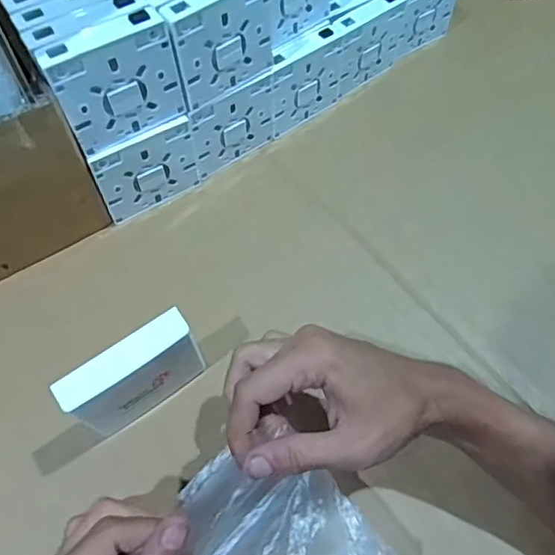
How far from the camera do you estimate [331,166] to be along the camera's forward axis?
52.5 centimetres

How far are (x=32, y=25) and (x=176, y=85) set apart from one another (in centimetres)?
10.2

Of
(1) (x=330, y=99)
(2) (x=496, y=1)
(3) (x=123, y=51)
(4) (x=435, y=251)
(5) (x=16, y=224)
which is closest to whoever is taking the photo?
(3) (x=123, y=51)

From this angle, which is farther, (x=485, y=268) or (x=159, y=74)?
(x=485, y=268)

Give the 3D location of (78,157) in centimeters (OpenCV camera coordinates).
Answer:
(-14.8, -9.1, 40.9)

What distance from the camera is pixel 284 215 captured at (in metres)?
0.493

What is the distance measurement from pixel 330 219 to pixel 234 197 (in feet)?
0.296

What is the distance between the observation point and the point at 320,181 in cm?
51.5

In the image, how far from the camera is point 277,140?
0.544m

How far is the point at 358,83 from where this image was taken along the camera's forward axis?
0.570m

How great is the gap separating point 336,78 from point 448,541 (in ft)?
1.372

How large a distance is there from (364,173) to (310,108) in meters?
0.093

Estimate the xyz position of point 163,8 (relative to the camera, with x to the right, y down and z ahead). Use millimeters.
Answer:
(-79, -188, 371)

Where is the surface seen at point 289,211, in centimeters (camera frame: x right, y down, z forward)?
(1.2, -6.2, 49.5)

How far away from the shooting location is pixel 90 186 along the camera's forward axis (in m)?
0.441

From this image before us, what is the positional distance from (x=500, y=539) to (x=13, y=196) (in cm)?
41.9

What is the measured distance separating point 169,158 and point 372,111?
0.225m

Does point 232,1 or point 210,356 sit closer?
point 232,1

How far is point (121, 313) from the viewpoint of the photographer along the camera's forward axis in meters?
0.461

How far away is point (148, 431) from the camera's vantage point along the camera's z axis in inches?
15.84

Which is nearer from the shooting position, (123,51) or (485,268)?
(123,51)

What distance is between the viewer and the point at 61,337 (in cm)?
45.2

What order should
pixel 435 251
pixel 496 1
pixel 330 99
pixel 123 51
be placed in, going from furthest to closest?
pixel 496 1
pixel 330 99
pixel 435 251
pixel 123 51
